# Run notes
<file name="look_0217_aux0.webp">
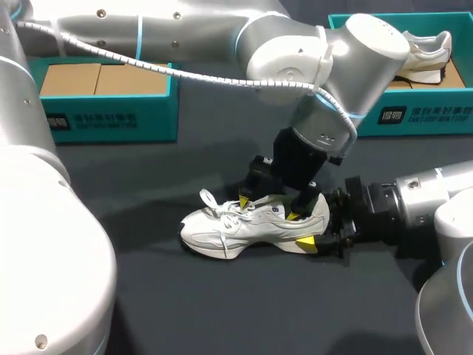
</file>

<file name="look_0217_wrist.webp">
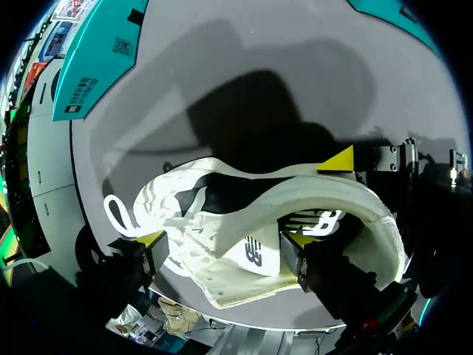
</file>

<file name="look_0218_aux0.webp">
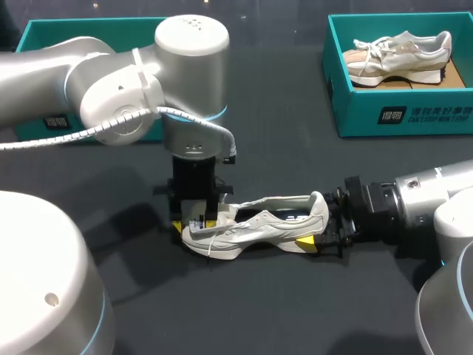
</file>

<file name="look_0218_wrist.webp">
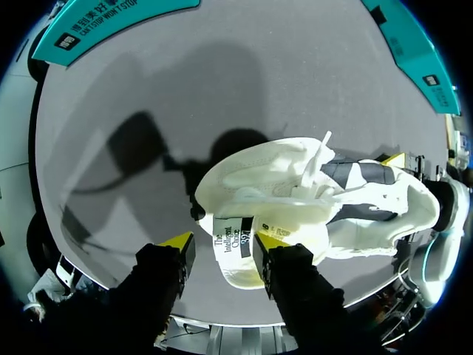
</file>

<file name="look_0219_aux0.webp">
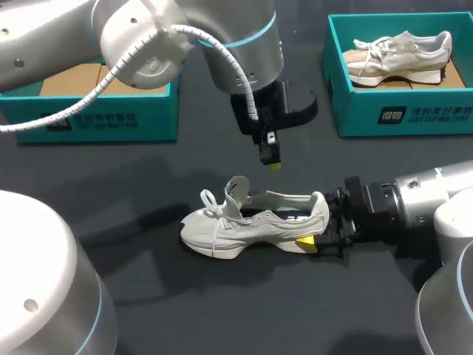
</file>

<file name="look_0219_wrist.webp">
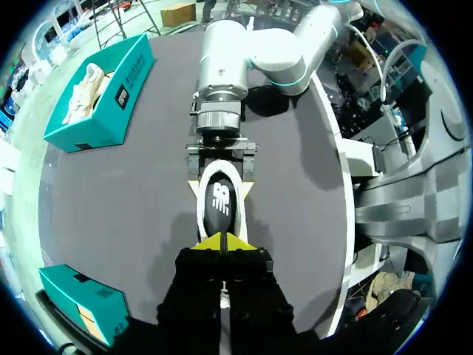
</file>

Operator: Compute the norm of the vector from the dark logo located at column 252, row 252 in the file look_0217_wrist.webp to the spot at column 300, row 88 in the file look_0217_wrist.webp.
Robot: ~6.2 inches
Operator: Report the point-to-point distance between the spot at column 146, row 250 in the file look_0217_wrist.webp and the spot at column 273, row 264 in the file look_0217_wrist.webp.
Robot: ~3.0 inches
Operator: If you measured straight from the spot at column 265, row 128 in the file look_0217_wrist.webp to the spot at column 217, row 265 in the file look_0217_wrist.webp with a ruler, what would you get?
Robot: ~5.4 inches
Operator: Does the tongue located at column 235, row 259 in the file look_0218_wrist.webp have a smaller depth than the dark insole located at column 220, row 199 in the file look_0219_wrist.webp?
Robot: yes
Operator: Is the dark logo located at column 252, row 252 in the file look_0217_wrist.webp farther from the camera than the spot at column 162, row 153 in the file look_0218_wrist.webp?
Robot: no
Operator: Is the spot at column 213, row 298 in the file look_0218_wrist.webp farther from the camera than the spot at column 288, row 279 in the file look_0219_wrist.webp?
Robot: no
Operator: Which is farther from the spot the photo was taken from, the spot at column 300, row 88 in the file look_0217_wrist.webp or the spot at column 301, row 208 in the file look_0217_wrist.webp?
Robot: the spot at column 300, row 88 in the file look_0217_wrist.webp
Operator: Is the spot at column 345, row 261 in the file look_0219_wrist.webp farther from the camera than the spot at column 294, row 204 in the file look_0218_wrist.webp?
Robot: yes
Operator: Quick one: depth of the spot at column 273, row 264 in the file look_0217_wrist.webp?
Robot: ~3.4 inches
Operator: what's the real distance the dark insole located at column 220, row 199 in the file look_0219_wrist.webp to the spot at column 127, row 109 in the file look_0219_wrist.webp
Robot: ~13.9 inches
